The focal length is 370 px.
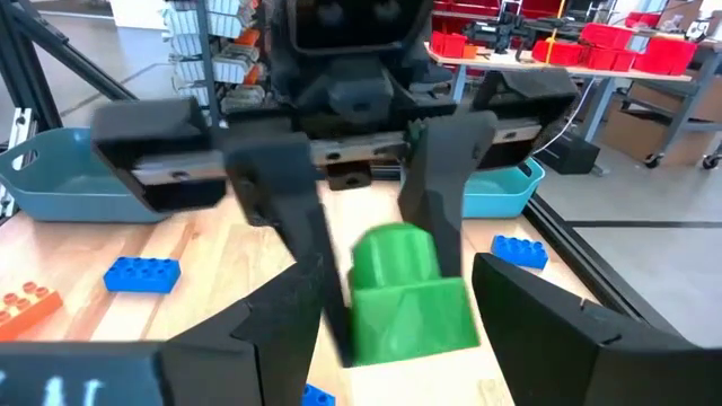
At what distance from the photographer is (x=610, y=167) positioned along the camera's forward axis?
9.654 ft

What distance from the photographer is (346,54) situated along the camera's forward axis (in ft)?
0.46

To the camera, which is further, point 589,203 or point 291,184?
point 589,203

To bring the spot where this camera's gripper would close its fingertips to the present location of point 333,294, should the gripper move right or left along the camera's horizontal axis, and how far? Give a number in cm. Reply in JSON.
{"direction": "left", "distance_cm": 2.0}

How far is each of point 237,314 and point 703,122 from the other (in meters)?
3.98

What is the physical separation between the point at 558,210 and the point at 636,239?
0.43 meters

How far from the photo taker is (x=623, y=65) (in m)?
2.39

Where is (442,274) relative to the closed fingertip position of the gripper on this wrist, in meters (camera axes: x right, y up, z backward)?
(0.015, -0.003, -0.007)

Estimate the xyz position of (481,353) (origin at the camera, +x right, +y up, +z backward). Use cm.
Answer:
(11.1, -13.8, -34.1)

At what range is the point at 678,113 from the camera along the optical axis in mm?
2807

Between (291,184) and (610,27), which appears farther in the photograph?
(610,27)

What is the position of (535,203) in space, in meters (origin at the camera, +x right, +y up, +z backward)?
(0.261, 0.004, -0.552)

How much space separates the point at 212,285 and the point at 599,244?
219.3 cm

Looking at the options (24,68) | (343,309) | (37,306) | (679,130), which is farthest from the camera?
(679,130)

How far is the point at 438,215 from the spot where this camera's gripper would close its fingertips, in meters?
0.03

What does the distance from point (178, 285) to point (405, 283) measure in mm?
359

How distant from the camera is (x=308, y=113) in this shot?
14.0 cm

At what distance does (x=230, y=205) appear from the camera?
51.7 cm

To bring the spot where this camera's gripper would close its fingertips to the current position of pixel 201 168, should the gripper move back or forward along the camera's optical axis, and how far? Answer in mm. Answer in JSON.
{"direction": "forward", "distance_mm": 39}

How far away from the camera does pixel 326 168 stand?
0.17m

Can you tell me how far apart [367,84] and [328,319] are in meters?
0.09

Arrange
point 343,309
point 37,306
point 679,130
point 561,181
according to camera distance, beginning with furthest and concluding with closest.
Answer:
point 679,130 → point 561,181 → point 37,306 → point 343,309

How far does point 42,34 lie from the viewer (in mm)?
448

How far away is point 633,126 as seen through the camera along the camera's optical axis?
3128 mm

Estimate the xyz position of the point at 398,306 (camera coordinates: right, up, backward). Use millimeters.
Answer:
(9, -25, -90)

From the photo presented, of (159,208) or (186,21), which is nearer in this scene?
(159,208)

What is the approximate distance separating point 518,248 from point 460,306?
398mm
